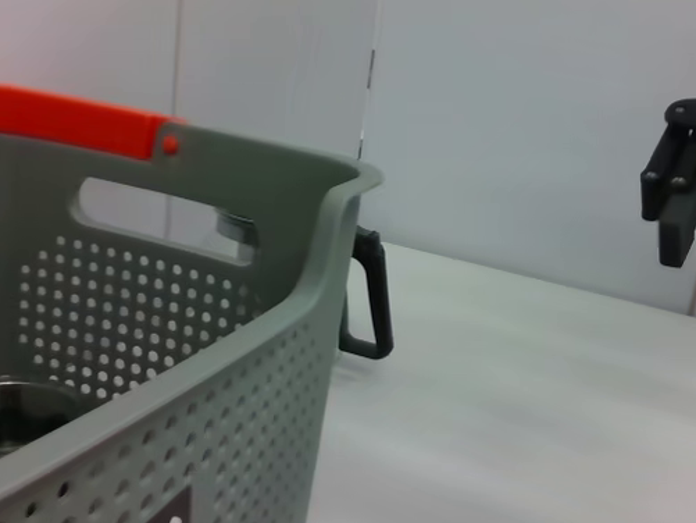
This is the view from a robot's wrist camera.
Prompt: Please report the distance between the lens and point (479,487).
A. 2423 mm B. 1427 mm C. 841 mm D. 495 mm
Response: D

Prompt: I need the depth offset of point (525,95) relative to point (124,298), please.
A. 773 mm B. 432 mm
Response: B

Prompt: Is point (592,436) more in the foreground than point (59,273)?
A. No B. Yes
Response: A

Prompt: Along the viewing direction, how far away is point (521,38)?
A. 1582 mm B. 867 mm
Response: B

